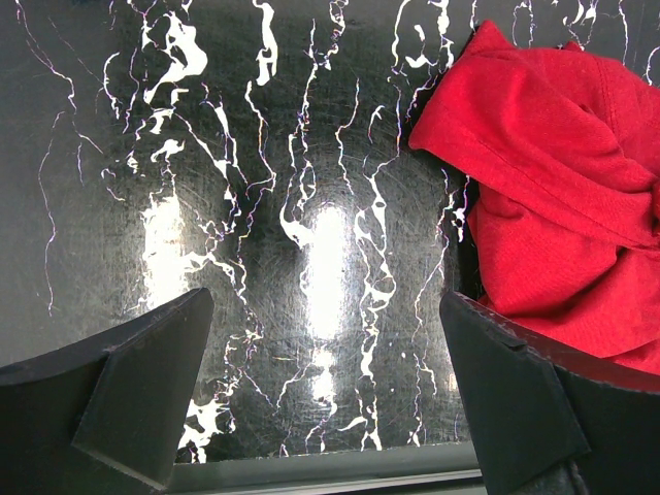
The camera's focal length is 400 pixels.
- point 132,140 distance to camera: 10.1in.
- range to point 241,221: 11.0in.
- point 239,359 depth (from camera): 11.5in.
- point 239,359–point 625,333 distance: 11.8in.
